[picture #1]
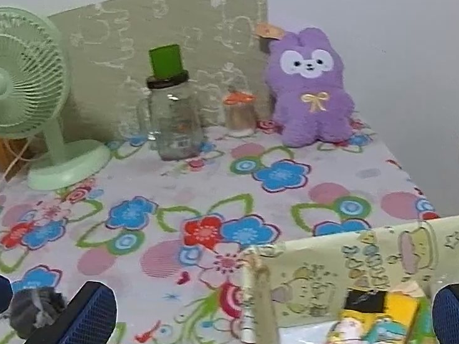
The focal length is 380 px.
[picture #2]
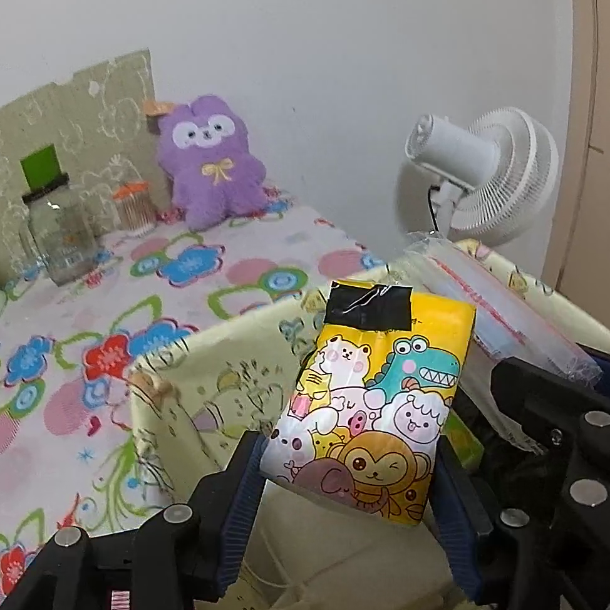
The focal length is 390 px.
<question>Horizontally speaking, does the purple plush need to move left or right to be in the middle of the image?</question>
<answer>right</answer>
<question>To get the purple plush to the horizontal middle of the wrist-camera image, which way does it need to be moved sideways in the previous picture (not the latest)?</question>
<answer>left</answer>
